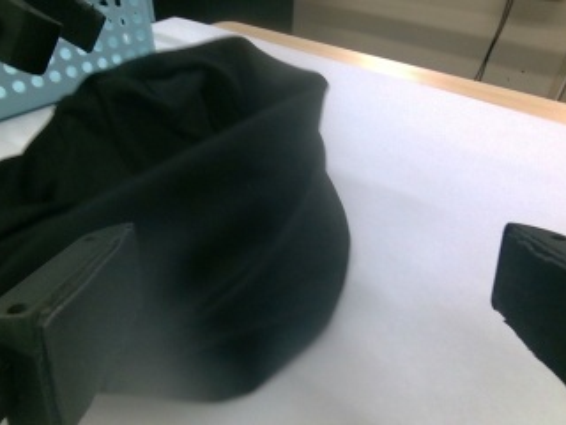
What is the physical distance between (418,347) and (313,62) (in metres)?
0.34

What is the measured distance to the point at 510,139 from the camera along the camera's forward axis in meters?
0.29

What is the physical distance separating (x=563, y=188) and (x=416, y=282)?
0.14 m

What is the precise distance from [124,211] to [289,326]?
88mm

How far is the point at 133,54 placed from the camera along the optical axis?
0.37m

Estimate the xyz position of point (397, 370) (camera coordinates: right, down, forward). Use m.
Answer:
(0.046, 0.063, 0.153)

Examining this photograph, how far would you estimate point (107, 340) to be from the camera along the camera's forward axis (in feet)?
0.25

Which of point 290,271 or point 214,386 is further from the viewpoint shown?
point 290,271

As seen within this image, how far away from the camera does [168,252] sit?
171 mm

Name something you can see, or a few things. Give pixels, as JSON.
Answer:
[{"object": "cloth", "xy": [174, 204]}]

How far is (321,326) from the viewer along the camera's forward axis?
169 mm

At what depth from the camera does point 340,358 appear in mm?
157

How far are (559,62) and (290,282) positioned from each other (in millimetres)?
1391

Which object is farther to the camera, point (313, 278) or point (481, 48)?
point (481, 48)

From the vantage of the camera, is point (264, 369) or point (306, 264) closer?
point (264, 369)

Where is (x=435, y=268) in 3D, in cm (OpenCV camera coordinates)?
(7.7, 2.8, 19.4)

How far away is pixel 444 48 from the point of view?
134.4 centimetres

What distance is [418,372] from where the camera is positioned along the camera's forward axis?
0.500ft
